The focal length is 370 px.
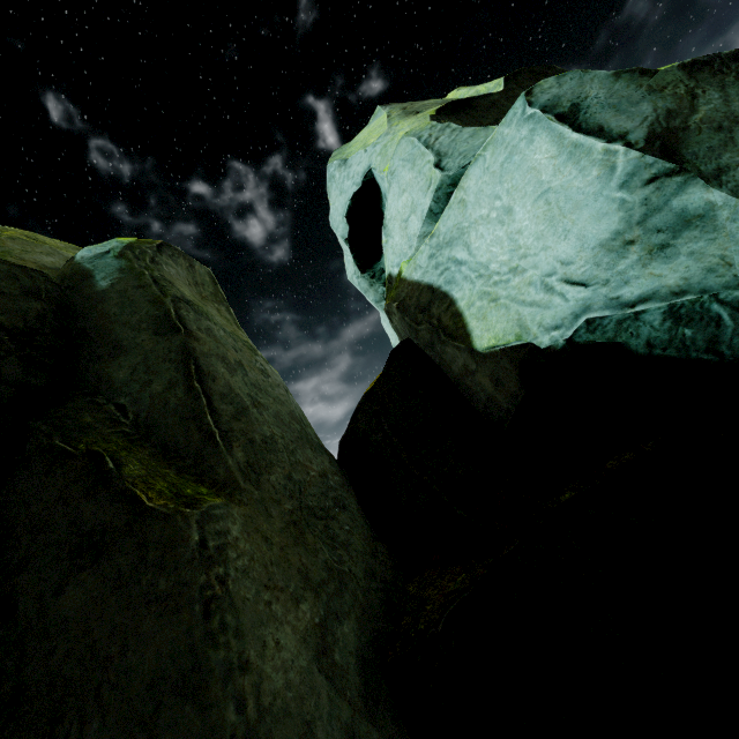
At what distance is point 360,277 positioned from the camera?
5012 millimetres

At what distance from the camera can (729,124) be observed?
1.67 metres

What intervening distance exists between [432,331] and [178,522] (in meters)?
2.00

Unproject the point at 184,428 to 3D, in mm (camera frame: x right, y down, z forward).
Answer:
(-1030, 330, 2053)

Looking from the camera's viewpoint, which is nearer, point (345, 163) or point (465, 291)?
point (465, 291)

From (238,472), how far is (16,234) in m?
3.82

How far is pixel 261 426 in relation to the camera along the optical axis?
243cm

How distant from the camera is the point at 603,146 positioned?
5.65 feet

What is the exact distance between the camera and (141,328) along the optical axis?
93.4 inches

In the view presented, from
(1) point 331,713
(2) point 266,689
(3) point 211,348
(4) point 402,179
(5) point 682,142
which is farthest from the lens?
(4) point 402,179

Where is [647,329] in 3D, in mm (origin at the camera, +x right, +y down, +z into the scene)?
(1337, -192, 1778)

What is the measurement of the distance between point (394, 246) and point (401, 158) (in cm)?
71

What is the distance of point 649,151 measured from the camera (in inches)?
64.9

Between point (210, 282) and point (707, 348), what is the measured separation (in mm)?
3868

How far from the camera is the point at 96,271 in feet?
9.16

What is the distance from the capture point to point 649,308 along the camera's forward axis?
1.73m

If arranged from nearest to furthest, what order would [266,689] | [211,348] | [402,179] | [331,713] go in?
[266,689] < [331,713] < [211,348] < [402,179]

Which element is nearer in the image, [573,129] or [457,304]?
[573,129]

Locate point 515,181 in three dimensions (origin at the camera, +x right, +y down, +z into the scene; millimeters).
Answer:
(832, -1069, 2105)

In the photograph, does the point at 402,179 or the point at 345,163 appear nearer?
the point at 402,179

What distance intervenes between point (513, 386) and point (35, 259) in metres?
4.18

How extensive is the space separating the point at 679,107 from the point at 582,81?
48 cm

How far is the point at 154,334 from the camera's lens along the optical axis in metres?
2.35
